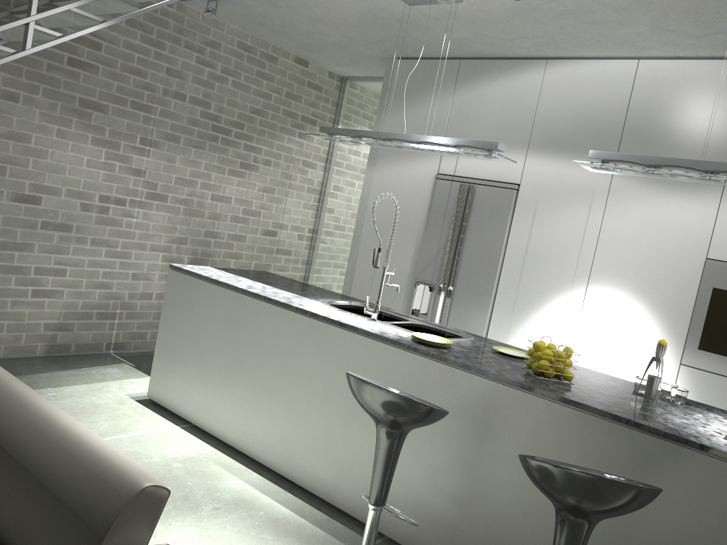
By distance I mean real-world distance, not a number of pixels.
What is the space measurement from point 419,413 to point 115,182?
371 cm

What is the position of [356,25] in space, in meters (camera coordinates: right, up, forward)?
(-0.06, 1.92, 4.99)

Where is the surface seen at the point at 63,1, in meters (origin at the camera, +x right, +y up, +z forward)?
(-2.04, 1.84, 4.36)

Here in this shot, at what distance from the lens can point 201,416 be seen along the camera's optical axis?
4.13 meters

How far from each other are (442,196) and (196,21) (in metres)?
2.57

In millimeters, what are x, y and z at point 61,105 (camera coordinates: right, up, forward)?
(-2227, 1231, 4726)

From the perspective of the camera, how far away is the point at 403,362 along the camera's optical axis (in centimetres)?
319

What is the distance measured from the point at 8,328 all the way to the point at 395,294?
303cm

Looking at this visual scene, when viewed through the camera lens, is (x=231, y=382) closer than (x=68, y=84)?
Yes

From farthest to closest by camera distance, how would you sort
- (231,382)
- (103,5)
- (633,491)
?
1. (103,5)
2. (231,382)
3. (633,491)

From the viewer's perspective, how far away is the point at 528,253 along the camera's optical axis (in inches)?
190

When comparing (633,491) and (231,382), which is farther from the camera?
(231,382)

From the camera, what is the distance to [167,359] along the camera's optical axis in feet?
14.4

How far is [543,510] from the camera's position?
271 cm

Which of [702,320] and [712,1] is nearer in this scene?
[712,1]

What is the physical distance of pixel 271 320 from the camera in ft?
12.4

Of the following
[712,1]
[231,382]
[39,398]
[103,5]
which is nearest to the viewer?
[39,398]

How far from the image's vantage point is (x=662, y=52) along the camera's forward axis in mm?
4232

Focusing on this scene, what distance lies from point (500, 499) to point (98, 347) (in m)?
3.81

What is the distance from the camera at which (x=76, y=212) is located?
16.3ft

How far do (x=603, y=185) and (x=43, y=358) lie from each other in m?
4.39

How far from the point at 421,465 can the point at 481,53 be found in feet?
11.1

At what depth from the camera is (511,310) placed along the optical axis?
16.0ft
